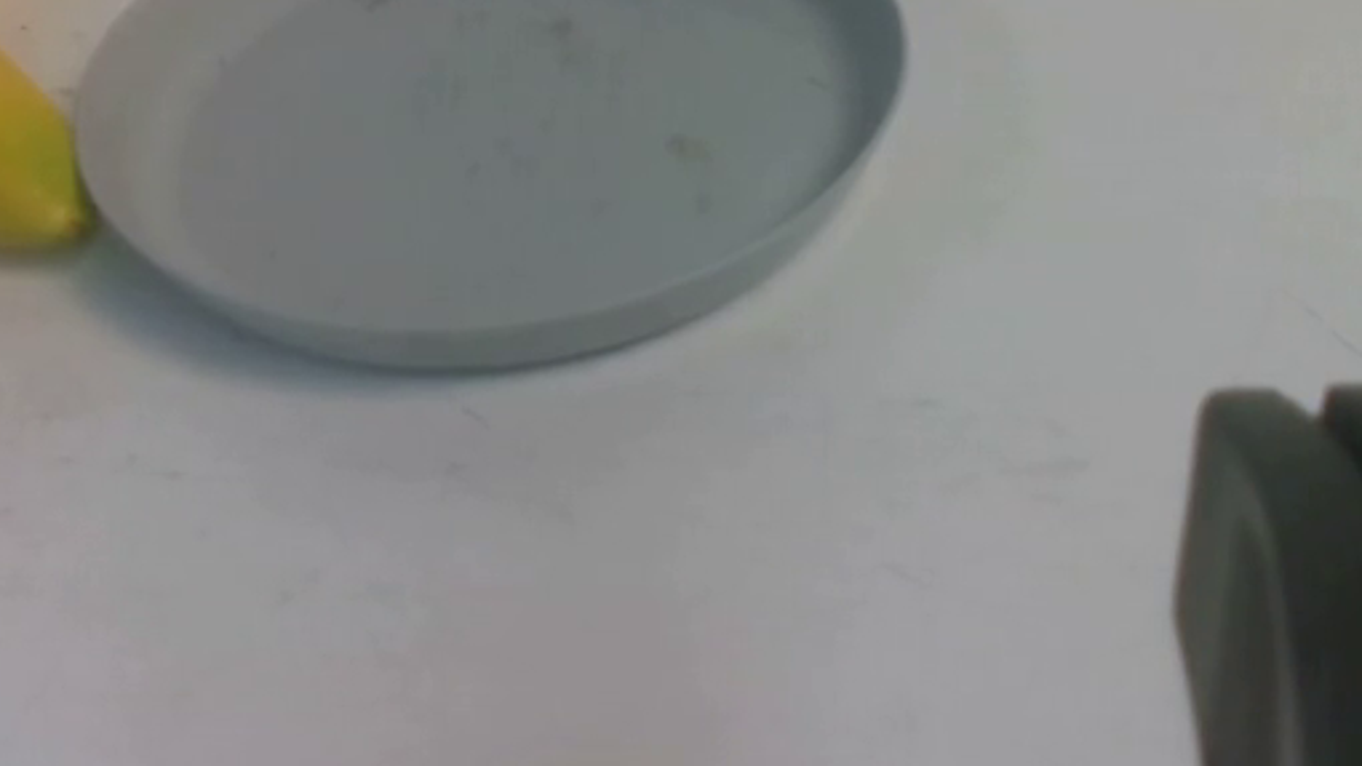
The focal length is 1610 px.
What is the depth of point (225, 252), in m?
0.36
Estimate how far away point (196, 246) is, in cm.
36.0
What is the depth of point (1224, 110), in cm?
39.3
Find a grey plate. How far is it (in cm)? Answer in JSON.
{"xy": [492, 110], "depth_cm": 39.7}
